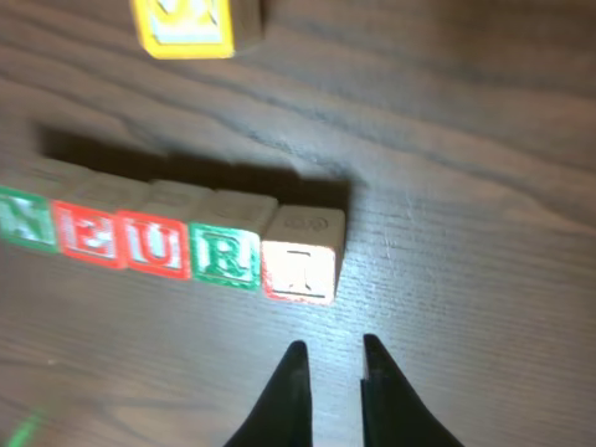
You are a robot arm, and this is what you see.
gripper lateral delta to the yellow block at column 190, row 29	Left: 4.1 centimetres.
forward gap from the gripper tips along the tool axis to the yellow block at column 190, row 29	6.5 centimetres.
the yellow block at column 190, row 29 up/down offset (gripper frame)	Up: 7.4 centimetres.
